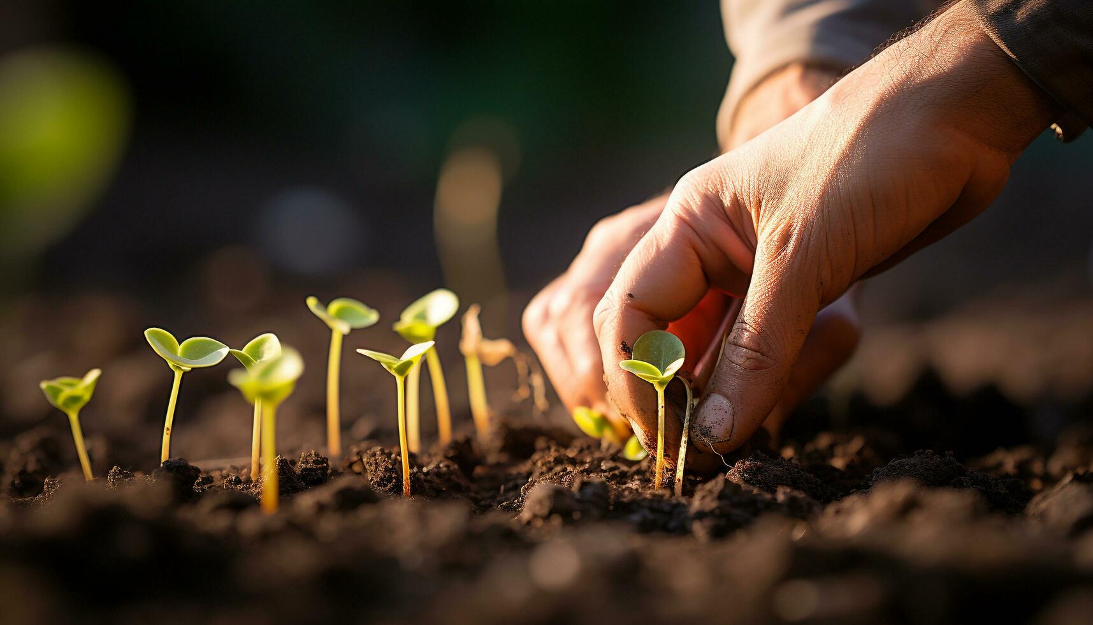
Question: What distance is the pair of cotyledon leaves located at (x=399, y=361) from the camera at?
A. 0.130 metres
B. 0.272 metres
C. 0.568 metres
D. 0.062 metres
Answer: B.

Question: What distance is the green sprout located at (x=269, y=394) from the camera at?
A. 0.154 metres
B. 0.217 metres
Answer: B.

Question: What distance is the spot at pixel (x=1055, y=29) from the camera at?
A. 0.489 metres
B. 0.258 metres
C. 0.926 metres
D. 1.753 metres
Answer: B.

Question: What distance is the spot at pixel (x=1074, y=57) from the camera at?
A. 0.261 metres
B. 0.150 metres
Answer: A.

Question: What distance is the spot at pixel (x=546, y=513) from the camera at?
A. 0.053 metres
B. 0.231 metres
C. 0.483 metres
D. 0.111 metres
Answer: B.

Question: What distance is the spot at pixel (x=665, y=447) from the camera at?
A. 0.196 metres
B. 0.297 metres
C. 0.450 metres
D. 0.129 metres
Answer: B.

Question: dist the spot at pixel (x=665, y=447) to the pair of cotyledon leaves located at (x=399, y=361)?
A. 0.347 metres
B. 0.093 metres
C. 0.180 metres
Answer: B.

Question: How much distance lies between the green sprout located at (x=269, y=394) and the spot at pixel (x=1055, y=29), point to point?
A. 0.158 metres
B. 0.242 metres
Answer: B.

